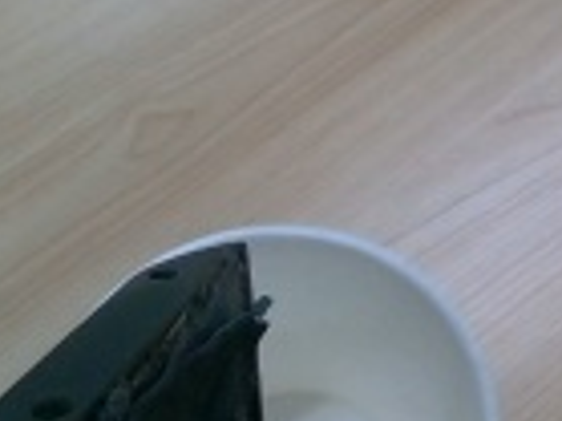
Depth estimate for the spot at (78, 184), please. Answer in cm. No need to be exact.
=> 25 centimeters.
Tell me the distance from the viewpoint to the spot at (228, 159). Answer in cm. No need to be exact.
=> 25 centimeters.
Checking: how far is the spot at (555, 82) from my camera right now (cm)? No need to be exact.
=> 26 centimeters.
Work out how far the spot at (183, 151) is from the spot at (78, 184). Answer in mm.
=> 28 millimeters.
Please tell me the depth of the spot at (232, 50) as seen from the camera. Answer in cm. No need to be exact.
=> 27 centimeters.
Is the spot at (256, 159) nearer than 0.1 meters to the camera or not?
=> No.
